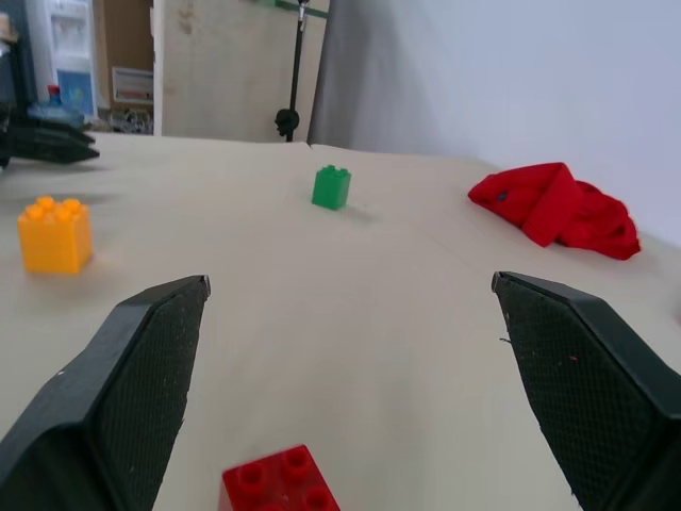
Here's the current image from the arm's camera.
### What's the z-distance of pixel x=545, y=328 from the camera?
8.1 cm

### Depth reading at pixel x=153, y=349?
7.2 cm

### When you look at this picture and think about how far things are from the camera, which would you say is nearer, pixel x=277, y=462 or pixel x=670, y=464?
Pixel x=670, y=464

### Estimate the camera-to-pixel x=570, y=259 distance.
48.7 cm

